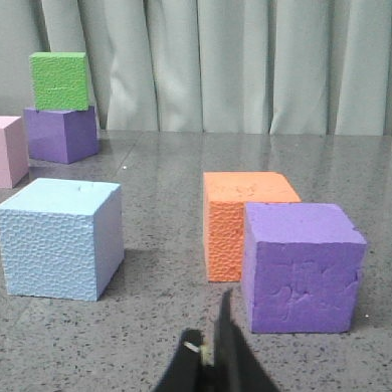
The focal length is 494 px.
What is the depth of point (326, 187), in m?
0.53
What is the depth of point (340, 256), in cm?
26.5
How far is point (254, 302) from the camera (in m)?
0.28
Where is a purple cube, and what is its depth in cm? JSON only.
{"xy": [302, 266], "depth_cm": 26.7}
